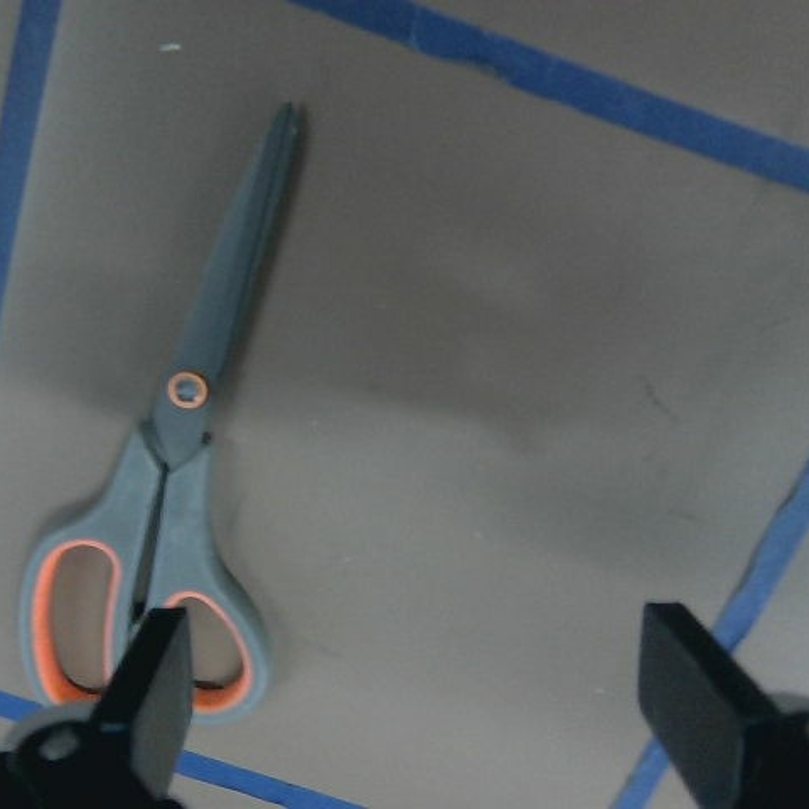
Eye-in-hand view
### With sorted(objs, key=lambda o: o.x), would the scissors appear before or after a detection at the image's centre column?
Before.

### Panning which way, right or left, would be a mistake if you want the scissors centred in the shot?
Right.

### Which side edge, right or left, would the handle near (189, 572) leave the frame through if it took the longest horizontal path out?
Right.

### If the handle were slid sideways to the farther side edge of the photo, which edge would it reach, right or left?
Right.

